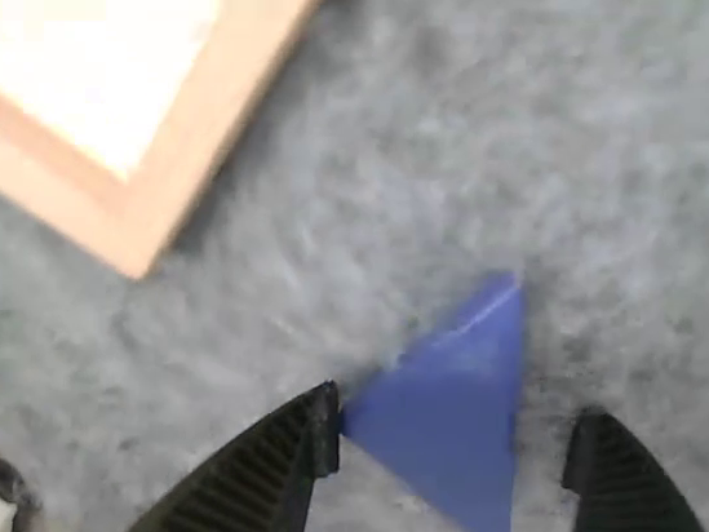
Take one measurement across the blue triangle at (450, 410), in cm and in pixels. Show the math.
Real size: about 3.1 cm
Edge pixels: (346, 402), (514, 415)
Apparent size = sqrt((514 - 346)^2 + (415 - 402)^2) = 169 px
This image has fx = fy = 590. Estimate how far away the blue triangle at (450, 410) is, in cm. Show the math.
Depth = focal length * real size / apparent size = 590 * 3.1 / 169 = 10.8 cm
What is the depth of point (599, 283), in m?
0.10
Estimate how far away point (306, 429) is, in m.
0.11
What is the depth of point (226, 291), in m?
0.11
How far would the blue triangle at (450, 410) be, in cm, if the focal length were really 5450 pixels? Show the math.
Depth = focal length * real size / apparent size = 5450 * 3.1 / 169 = 100.0 cm
